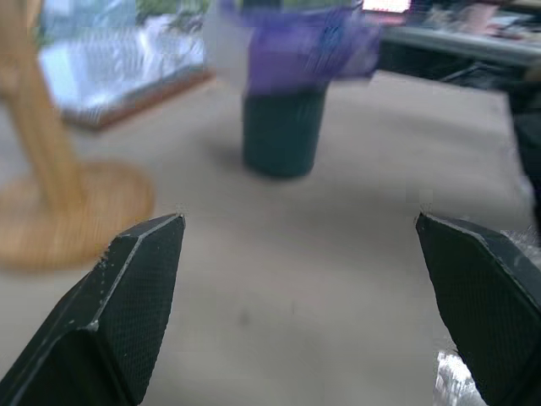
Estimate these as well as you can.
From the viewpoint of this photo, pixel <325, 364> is 6 inches away.
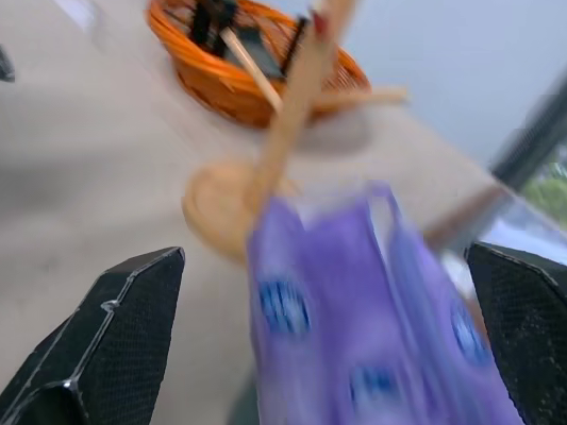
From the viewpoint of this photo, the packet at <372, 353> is 6 inches away.
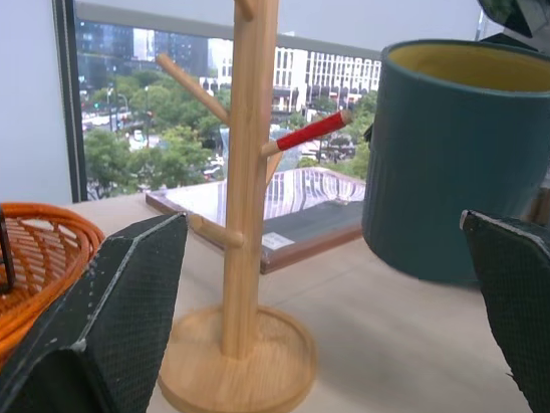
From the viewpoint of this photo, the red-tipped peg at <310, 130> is 9 inches away.
